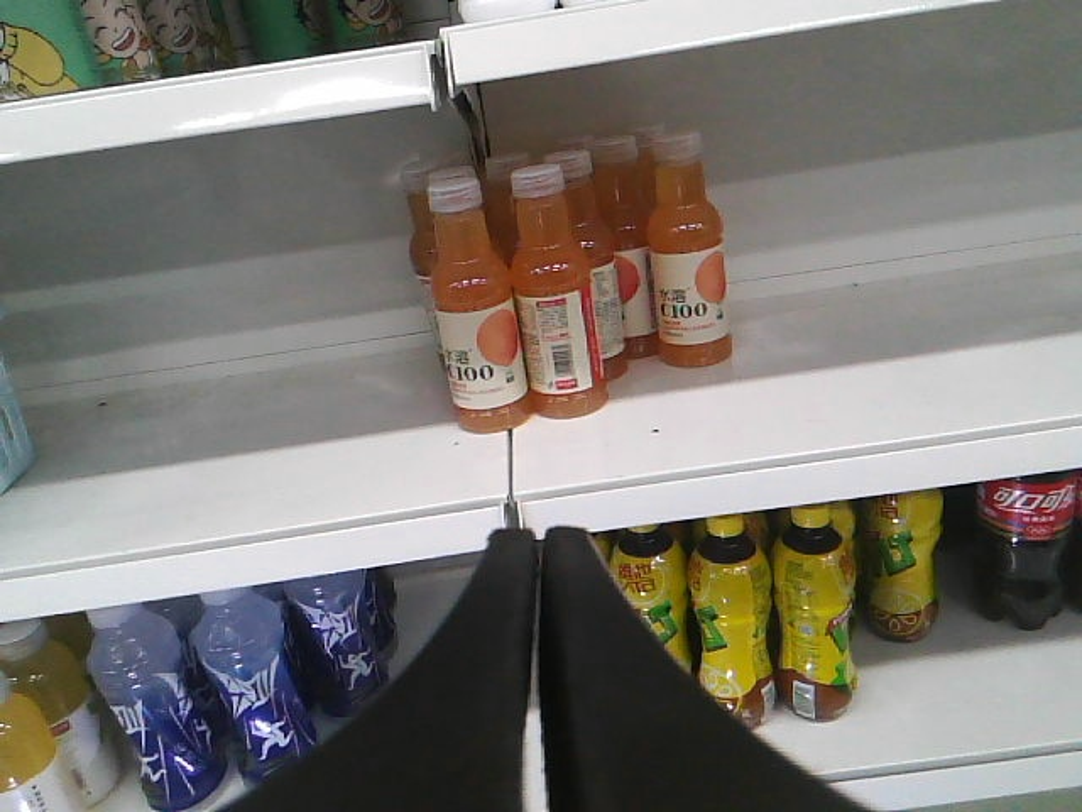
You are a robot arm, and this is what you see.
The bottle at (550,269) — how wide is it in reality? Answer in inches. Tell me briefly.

From the image, the width of the bottle at (550,269) is estimated at 2.4 inches.

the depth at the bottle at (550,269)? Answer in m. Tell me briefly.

The distance from the camera to the bottle at (550,269) is 0.636 meters.

